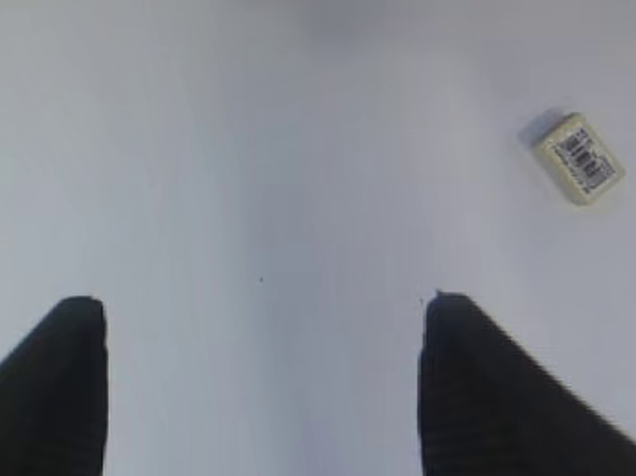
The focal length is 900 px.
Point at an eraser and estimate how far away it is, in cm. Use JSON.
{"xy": [578, 160], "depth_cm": 36.3}
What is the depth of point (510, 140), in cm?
37.1
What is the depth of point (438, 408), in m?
0.110
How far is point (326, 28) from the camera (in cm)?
36.5
